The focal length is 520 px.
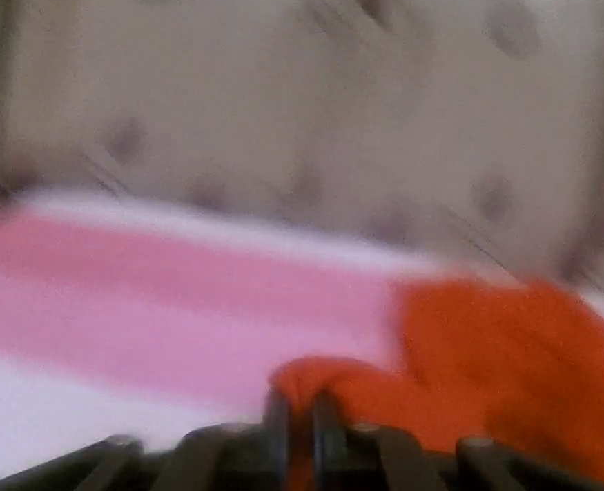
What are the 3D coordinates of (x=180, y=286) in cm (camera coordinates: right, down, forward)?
(-12.2, 4.0, 50.0)

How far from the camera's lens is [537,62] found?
1.942ft

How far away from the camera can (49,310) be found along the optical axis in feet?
1.372

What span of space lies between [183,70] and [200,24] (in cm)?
6.5

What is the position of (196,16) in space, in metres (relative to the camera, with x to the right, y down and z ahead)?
(-0.136, -0.298, 0.601)

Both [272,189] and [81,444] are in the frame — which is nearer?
[81,444]

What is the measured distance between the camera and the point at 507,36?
0.584 metres

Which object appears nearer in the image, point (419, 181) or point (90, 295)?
point (90, 295)

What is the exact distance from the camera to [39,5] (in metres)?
0.554

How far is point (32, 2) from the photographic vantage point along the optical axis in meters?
0.548

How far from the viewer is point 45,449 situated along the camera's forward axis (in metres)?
0.276

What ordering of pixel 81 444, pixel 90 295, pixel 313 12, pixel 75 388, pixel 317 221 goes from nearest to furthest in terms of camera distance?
pixel 81 444 < pixel 75 388 < pixel 90 295 < pixel 313 12 < pixel 317 221

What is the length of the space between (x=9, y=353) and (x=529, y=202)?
0.652 metres

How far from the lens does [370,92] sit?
2.046 feet

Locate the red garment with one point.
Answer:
(531, 371)

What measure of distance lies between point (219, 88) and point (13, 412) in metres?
0.474

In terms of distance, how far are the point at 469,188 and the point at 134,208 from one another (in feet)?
1.515

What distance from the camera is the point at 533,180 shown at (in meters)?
0.652
